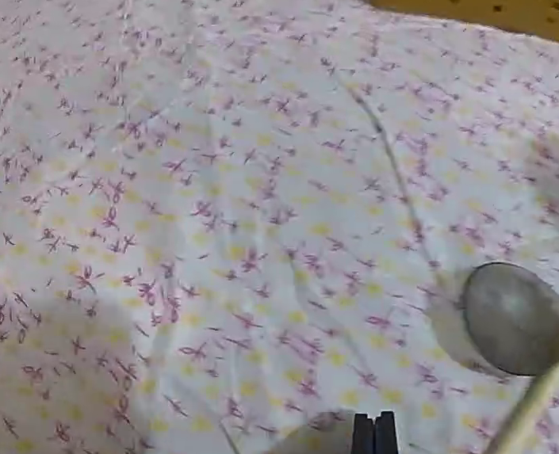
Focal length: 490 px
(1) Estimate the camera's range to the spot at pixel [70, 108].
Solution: 18.9cm
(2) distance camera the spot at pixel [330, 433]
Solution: 12.4cm
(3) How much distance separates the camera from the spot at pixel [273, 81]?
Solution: 19.3cm
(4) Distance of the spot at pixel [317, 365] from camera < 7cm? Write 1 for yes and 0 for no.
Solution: 0
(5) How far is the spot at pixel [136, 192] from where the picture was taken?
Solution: 16.6cm
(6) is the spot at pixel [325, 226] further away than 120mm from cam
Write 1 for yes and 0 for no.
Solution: 1
